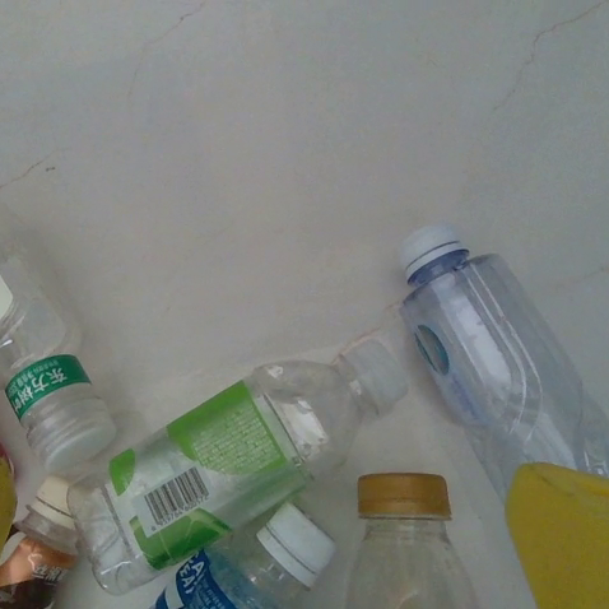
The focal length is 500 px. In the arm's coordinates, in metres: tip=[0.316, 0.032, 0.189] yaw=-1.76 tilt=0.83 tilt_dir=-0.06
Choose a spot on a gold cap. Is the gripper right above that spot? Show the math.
Gold cap: pixel (414, 496)
Where the gripper would land: (299, 487)
Gap right in the image ≈ 0.048 m
Gap up in the image ≈ -0.003 m
Image right, in the arm's axes = (cos(yaw), sin(yaw)) = (cos(-1.76), sin(-1.76)) = (-0.188, -0.982)
Image up, in the arm's axes = (-sin(yaw), cos(yaw)) = (0.982, -0.188)
Move = gap right × image right + gap up × image up = 0.048 × (-0.188, -0.982) + (-0.003) × (0.982, -0.188) = (-0.012, -0.047) m
New position = tip + move = (0.316, 0.032) + (-0.012, -0.047) = (0.304, -0.015) m
Length of the move = √((-0.012)² + (-0.047)²) = 0.049 m
Lined up (within 0.02 m)? 0.049 ≥ 0.02, so no
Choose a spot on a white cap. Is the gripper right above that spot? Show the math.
White cap: pixel (296, 542)
Where the gripper would land: (299, 487)
Gap right in the image ≈ -0.002 m
Gap up in the image ≈ -0.022 m
Image right, in the arm's axes = (cos(yaw), sin(yaw)) = (cos(-1.76), sin(-1.76)) = (-0.188, -0.982)
Image up, in the arm's axes = (-sin(yaw), cos(yaw)) = (0.982, -0.188)
Move = gap right × image right + gap up × image up = -0.002 × (-0.188, -0.982) + (-0.022) × (0.982, -0.188) = (-0.021, 0.006) m
New position = tip + move = (0.316, 0.032) + (-0.021, 0.006) = (0.295, 0.038) m
Length of the move = √((-0.021)² + 0.006²) = 0.022 m
Lined up (within 0.02 m)? 0.022 ≥ 0.02, so no
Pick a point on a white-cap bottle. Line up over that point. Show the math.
White-cap bottle: pixel (256, 570)
Where the gripper would land: (299, 487)
Gap right in the image ≈ -0.018 m
Gap up in the image ≈ -0.033 m
Image right, in the arm's axes = (cos(yaw), sin(yaw)) = (cos(-1.76), sin(-1.76)) = (-0.188, -0.982)
Image up, in the arm's axes = (-sin(yaw), cos(yaw)) = (0.982, -0.188)
Move = gap right × image right + gap up × image up = -0.018 × (-0.188, -0.982) + (-0.033) × (0.982, -0.188) = (-0.029, 0.024) m
New position = tip + move = (0.316, 0.032) + (-0.029, 0.024) = (0.287, 0.056) m
Length of the move = √((-0.029)² + 0.024²) = 0.038 m
Lined up before the move (within 0.02 m)? 0.038 ≥ 0.02, so no
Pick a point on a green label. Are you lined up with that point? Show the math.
Green label: pixel (55, 372)
Where the gripper would land: (299, 487)
Gap right in the image ≈ -0.121 m
Gap up in the image ≈ 0.053 m
Image right, in the arm's axes = (cos(yaw), sin(yaw)) = (cos(-1.76), sin(-1.76)) = (-0.188, -0.982)
Image up, in the arm's axes = (-sin(yaw), cos(yaw)) = (0.982, -0.188)
Move = gap right × image right + gap up × image up = -0.121 × (-0.188, -0.982) + 0.053 × (0.982, -0.188) = (0.075, 0.109) m
New position = tip + move = (0.316, 0.032) + (0.075, 0.109) = (0.391, 0.141) m
Length of the move = √(0.075² + 0.109²) = 0.132 m
Lined up (within 0.02 m)? 0.132 ≥ 0.02, so no
